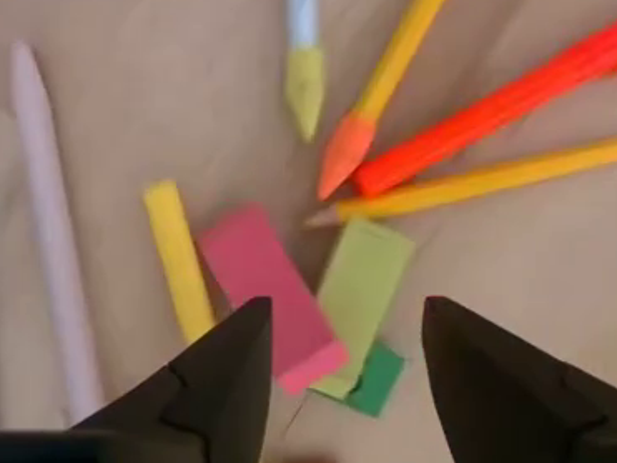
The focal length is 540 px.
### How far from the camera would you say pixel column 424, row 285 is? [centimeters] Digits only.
16.2

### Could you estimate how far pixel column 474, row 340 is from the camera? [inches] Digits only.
3.3

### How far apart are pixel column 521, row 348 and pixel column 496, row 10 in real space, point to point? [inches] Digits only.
4.4

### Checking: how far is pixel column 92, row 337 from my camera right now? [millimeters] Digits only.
146

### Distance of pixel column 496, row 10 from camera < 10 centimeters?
no

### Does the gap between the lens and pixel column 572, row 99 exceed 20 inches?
no

